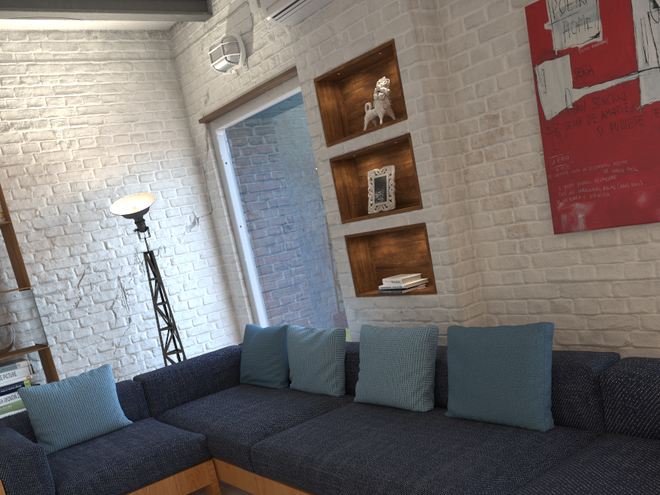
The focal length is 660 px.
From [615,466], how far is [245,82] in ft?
12.0

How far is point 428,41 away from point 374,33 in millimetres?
304

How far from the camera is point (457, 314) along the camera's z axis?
3.32m

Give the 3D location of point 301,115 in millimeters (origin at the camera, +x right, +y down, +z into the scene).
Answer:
(-183, -847, 4531)

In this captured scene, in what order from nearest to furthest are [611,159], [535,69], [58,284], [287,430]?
[611,159] < [535,69] < [287,430] < [58,284]

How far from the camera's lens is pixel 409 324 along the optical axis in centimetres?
363

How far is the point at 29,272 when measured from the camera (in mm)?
4748

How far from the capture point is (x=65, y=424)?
3.66m

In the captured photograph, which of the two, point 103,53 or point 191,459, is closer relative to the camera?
point 191,459

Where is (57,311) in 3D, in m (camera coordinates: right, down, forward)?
(-1.97, 0.47, 4.82)

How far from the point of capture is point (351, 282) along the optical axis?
398 cm

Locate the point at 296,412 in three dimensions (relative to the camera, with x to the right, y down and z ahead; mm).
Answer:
(-182, 873, 3439)

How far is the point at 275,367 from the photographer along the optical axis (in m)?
4.07

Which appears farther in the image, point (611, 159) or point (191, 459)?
point (191, 459)

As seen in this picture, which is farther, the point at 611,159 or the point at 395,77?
the point at 395,77

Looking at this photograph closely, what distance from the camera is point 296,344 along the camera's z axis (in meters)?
3.88

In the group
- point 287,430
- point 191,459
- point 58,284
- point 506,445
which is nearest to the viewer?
point 506,445

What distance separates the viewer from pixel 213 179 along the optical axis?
215 inches

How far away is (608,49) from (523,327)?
1106 mm

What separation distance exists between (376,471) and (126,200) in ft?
10.5

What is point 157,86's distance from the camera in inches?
215

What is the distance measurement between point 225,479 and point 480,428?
5.02 feet

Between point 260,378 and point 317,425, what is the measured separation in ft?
3.66
